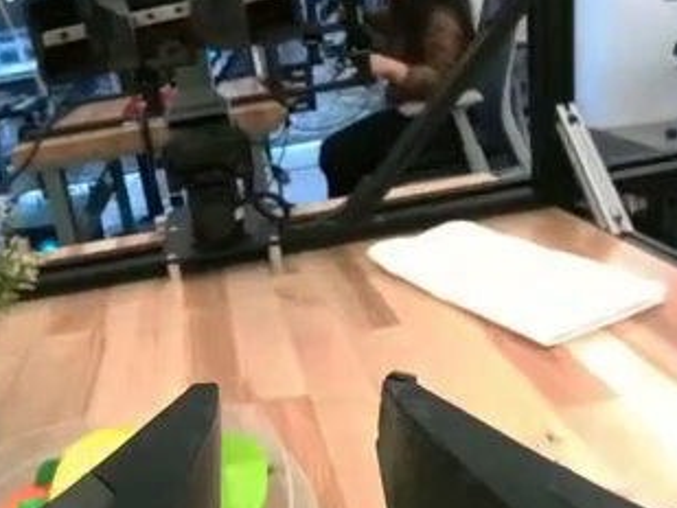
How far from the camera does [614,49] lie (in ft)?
14.039

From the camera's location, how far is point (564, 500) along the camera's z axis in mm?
69

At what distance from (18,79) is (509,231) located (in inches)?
138.99

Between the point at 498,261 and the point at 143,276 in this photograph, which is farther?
the point at 143,276

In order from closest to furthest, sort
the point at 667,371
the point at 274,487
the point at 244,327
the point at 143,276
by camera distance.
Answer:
the point at 274,487
the point at 667,371
the point at 244,327
the point at 143,276

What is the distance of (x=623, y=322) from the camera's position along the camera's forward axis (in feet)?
1.761

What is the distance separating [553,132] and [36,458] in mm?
640

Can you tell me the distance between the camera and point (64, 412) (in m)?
0.482

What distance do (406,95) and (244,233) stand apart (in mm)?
1812

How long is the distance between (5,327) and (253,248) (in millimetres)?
262

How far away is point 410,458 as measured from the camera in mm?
91

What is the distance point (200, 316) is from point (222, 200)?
154 mm

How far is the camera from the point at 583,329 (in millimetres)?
523

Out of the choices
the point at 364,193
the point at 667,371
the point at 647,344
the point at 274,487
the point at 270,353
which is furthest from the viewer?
the point at 364,193

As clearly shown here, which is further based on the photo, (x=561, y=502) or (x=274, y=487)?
(x=274, y=487)

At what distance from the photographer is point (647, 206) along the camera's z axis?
845 mm

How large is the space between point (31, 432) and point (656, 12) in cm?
449.8

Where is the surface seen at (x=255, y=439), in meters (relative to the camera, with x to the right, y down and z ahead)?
(-0.041, 0.091, 0.341)

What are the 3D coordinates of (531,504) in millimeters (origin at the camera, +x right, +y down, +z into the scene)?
(18, 24, 69)

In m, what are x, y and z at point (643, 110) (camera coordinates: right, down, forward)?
(1.709, -0.812, 4.403)

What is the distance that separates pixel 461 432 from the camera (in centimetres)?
8.7

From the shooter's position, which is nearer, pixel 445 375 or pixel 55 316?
pixel 445 375

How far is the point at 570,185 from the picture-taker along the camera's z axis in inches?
32.03
